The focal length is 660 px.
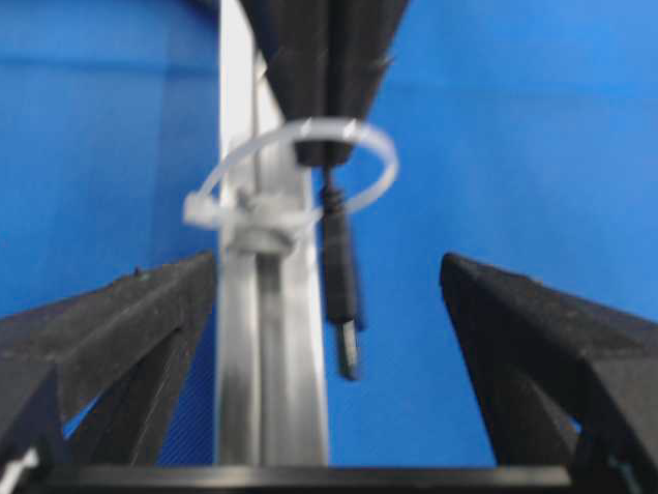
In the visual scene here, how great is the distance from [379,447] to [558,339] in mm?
116

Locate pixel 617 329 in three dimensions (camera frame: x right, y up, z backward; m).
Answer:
(0.041, -0.012, -0.094)

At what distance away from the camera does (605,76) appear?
0.307m

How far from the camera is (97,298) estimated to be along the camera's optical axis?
4.13 inches

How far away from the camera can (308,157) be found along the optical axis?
17.1 cm

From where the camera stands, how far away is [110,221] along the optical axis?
0.224 metres

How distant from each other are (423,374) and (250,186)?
82 millimetres

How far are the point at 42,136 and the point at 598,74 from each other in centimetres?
24.3

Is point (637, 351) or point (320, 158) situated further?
point (320, 158)

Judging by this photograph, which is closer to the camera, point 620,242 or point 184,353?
point 184,353

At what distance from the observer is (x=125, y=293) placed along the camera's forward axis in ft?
0.362

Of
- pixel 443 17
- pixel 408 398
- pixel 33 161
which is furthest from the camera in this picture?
pixel 443 17

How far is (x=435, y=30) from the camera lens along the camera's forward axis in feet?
1.001

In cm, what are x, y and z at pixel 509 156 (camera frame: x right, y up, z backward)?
(7.4, 3.7, -27.0)

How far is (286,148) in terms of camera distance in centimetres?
22.1

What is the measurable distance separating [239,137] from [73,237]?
0.065 metres

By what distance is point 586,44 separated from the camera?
31.7 cm

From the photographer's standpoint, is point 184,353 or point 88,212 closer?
point 184,353

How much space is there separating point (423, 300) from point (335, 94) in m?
0.088

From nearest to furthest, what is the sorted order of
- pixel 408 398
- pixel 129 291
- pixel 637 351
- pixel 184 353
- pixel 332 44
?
pixel 637 351 → pixel 129 291 → pixel 184 353 → pixel 332 44 → pixel 408 398

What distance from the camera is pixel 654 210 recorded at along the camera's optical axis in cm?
26.7

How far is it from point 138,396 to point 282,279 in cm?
7.6

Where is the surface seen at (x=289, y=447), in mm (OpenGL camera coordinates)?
(-10, -50, -164)
